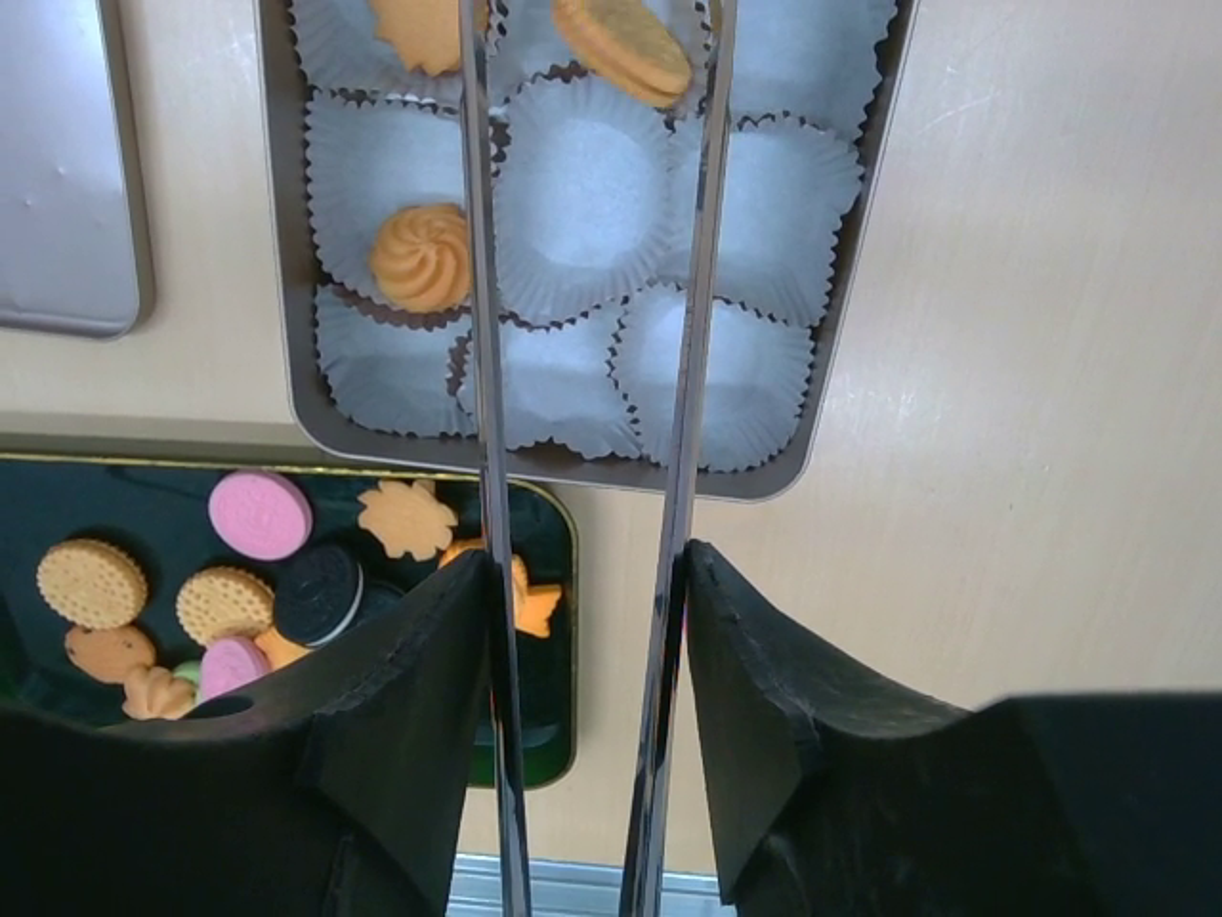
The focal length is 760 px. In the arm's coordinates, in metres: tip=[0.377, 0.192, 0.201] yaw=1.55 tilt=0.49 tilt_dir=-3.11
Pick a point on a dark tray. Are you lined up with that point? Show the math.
Dark tray: pixel (146, 507)
Where the gripper would land: (612, 369)
Gap right in the picture: about -0.218 m
Gap up in the picture: about -0.073 m
Picture right, in the arm's axes = (cos(yaw), sin(yaw)) = (cos(1.55), sin(1.55)) = (0.021, 1.000)
Picture up, in the arm's axes = (-sin(yaw), cos(yaw)) = (-1.000, 0.021)
Move = gap right * picture right + gap up * picture up = -0.218 * (0.021, 1.000) + (-0.073) * (-1.000, 0.021) = (0.068, -0.220) m
New position = tip + move = (0.377, 0.192) + (0.068, -0.220) = (0.445, -0.028) m
Distance to move = sqrt(0.068^2 + (-0.220)^2) = 0.230 m
Lined up (within 0.02 m)? 0.230 >= 0.02, so no
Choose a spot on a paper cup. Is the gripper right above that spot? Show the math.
Paper cup: pixel (760, 358)
Where the gripper would land: (612, 369)
Gap right in the picture: about 0.055 m
Gap up in the picture: about 0.004 m
Picture right, in the arm's axes = (cos(yaw), sin(yaw)) = (cos(1.55), sin(1.55)) = (0.021, 1.000)
Picture up, in the arm's axes = (-sin(yaw), cos(yaw)) = (-1.000, 0.021)
Move = gap right * picture right + gap up * picture up = 0.055 * (0.021, 1.000) + 0.004 * (-1.000, 0.021) = (-0.003, 0.055) m
New position = tip + move = (0.377, 0.192) + (-0.003, 0.055) = (0.374, 0.247) m
Distance to move = sqrt((-0.003)^2 + 0.055^2) = 0.055 m
Lined up (within 0.02 m)? 0.055 >= 0.02, so no
